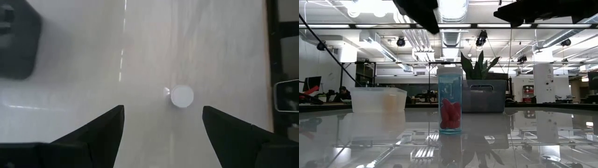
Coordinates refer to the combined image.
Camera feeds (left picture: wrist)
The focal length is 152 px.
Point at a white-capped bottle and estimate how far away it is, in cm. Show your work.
Pixel: (181, 96)
Endpoints: (170, 96), (193, 96)
Size in the image = 193 - 170 = 23 px
Real size ≈ 2.9 cm
Depth = focal length · real size / size in the image = 152 · 2.9 / 23 = 19.2 cm
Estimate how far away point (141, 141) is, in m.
0.237
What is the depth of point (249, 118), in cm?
23.9
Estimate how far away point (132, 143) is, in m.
0.237
